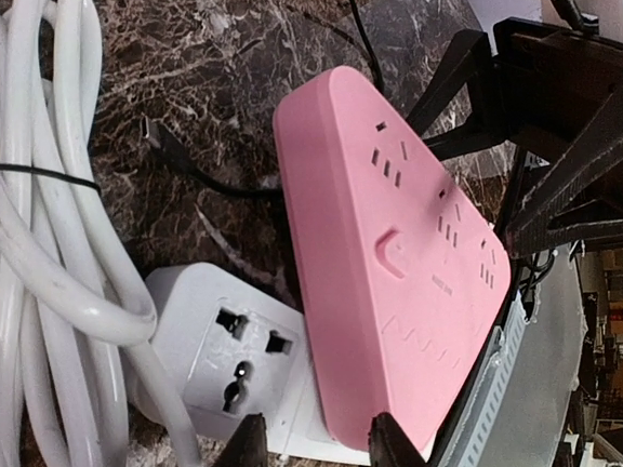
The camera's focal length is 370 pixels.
Q1. Is point (314, 13) more remote from the camera than the white power strip located at (221, 351)?
A1. yes

Q2. Is point (508, 248) more remote from the camera than point (456, 327)?
A2. no

Q3. Is point (548, 107) more remote from the camera than point (526, 8)?
A3. no

Q4. Is point (544, 62) more remote from the camera than point (609, 402)?
A4. no

Q5. How far apart are the white power strip located at (221, 351) and point (456, 327) in real space, point to point (m)?
A5. 0.088 metres

